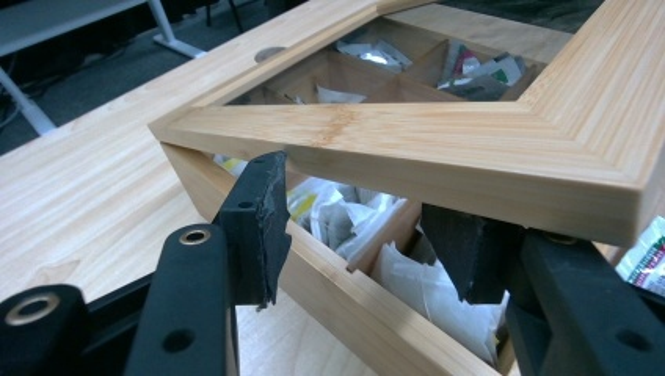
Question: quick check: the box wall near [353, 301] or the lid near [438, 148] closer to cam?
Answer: The lid

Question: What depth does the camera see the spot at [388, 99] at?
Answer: 243 mm

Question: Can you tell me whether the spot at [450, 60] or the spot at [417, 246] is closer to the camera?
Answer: The spot at [417, 246]

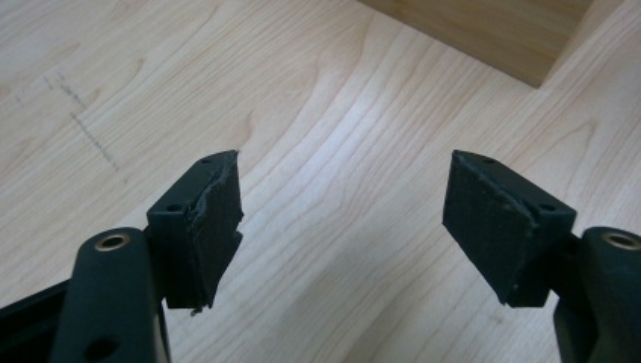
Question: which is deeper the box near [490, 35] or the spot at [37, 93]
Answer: The spot at [37, 93]

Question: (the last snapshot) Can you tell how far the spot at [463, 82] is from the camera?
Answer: 168 mm

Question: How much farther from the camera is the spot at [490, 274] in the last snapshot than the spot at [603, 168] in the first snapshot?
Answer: 21 mm

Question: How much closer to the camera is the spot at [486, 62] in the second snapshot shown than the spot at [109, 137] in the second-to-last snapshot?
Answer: 170 mm

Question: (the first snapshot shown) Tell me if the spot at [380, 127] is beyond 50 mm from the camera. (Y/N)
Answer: Y

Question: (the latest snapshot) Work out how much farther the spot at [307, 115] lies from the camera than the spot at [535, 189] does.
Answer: 95 mm

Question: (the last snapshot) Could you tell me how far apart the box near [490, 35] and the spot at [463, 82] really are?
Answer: 24 mm

